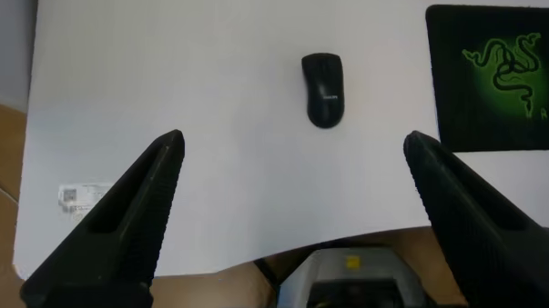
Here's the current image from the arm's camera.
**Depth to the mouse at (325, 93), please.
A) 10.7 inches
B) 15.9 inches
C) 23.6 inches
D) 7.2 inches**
B

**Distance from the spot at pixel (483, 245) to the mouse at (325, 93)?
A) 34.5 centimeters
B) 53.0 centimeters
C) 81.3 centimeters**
A

